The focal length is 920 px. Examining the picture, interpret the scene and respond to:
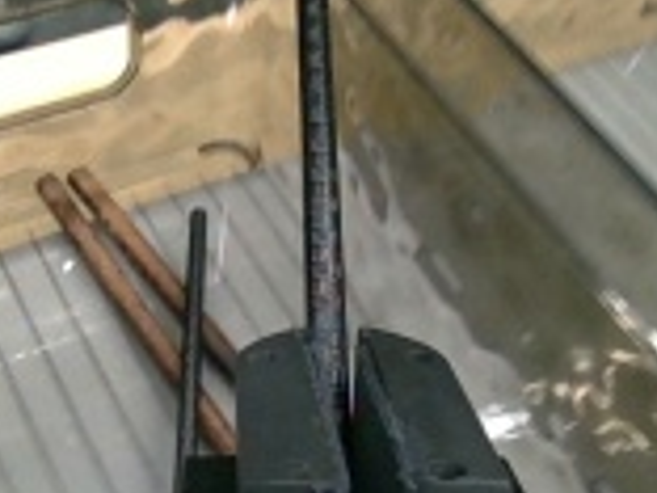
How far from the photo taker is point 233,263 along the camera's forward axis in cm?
24.7

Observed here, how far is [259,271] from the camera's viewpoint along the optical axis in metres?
0.247

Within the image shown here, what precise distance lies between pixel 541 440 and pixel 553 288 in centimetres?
3.7

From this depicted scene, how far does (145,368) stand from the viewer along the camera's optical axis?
22.2 centimetres

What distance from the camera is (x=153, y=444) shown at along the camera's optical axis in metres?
0.209

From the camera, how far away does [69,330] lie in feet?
0.742

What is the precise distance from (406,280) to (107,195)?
86 mm

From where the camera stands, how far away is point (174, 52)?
0.238 meters

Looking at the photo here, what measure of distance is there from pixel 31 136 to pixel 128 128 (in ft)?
0.086

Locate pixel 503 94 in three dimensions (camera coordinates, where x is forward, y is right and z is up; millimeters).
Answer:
(203, 36, 32)

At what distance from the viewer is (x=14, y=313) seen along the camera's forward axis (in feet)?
0.744

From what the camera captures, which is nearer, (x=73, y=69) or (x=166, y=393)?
(x=166, y=393)

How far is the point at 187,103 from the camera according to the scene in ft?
0.819

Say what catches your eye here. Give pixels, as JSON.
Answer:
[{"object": "thin black chopstick", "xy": [317, 115]}]

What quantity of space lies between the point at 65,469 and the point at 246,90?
0.371ft

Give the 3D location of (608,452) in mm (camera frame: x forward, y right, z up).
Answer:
(176, 53, -40)

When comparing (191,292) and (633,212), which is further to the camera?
(191,292)

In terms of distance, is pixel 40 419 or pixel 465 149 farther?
pixel 40 419
